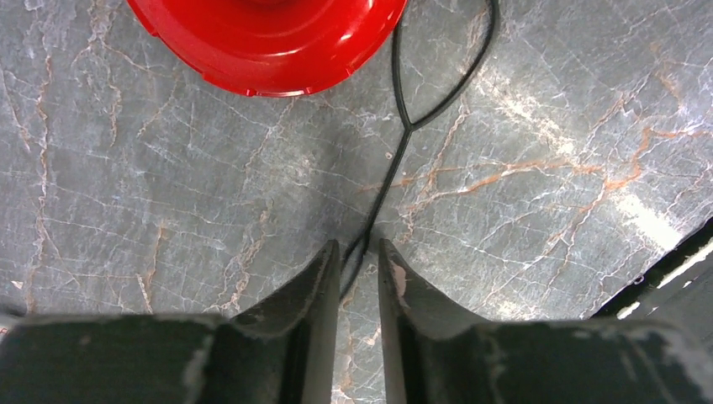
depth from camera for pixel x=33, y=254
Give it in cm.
That's 15.6 cm.
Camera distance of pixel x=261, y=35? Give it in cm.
It's roughly 11.4 cm from the lens.
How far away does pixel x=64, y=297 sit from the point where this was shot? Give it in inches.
6.5 in, roughly.
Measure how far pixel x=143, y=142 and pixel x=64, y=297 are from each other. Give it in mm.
Roughly 88 mm.
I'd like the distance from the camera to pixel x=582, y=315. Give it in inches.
Looks like 6.4 in.
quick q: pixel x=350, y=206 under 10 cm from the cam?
No
